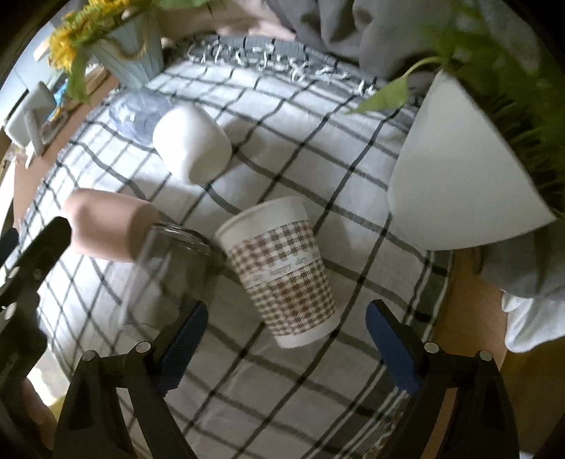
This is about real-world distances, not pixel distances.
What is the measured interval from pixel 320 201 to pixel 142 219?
16.6cm

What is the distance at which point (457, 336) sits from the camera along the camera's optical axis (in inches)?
6.88

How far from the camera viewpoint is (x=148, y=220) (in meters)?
0.161

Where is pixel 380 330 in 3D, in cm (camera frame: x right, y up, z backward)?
(4.5, -4.2, -9.1)

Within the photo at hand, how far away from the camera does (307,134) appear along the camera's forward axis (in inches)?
9.08

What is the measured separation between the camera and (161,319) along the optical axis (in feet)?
0.570

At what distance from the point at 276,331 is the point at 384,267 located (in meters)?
0.118

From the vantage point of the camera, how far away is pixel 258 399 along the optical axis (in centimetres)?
15.6

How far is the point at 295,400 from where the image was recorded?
0.514 feet

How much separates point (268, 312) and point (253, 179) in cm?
13.6

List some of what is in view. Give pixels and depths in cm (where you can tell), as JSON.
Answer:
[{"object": "dark glass", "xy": [173, 265]}, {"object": "white plant pot", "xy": [463, 177], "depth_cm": 9.2}, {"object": "checked paper cup", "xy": [283, 272], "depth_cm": 12.9}]

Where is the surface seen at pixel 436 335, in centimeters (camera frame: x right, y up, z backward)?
(16.3, -10.0, -17.6)

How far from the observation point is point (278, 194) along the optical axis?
21.0cm

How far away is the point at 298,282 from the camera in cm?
13.1

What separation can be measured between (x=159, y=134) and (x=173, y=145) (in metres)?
0.024

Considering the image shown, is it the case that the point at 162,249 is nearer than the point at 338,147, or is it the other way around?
the point at 162,249

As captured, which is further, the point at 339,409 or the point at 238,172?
the point at 238,172

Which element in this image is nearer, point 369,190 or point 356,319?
point 356,319
